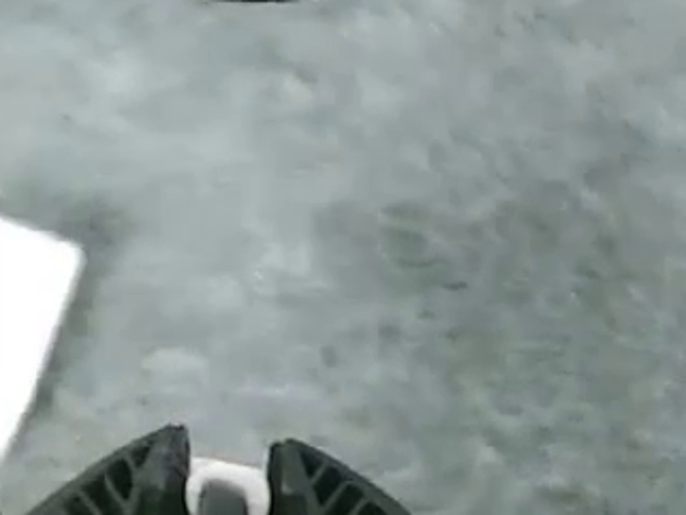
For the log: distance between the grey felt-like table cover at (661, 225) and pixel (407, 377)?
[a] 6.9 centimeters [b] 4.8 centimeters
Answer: [a]
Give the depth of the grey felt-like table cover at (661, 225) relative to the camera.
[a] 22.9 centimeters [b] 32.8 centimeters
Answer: [a]
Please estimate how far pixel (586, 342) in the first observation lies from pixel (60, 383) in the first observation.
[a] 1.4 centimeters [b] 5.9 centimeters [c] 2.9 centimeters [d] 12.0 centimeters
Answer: [d]
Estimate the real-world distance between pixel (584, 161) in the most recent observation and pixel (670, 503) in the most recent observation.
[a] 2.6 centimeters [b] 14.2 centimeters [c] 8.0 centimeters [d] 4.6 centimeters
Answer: [c]
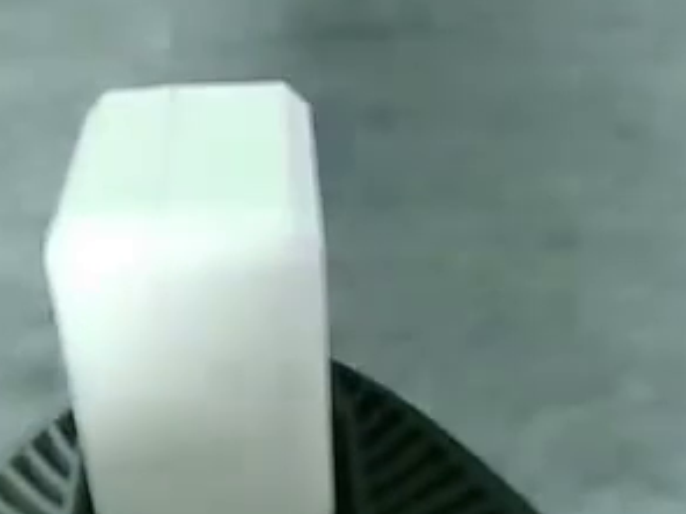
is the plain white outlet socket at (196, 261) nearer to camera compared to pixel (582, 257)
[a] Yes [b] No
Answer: [a]
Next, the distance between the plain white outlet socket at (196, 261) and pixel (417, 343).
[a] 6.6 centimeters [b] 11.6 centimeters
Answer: [b]
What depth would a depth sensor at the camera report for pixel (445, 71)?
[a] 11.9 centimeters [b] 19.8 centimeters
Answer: [b]
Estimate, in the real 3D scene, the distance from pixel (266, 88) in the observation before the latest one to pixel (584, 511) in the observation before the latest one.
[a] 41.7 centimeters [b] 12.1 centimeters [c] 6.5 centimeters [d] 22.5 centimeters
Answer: [b]
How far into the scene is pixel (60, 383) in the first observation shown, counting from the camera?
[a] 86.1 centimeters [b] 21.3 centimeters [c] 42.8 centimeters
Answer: [b]
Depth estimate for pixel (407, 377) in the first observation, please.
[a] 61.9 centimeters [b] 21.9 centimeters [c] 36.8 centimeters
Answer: [b]
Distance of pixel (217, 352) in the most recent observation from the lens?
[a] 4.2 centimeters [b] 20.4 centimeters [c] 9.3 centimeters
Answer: [c]
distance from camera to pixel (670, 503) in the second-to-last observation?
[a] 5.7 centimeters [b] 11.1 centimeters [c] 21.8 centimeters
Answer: [c]
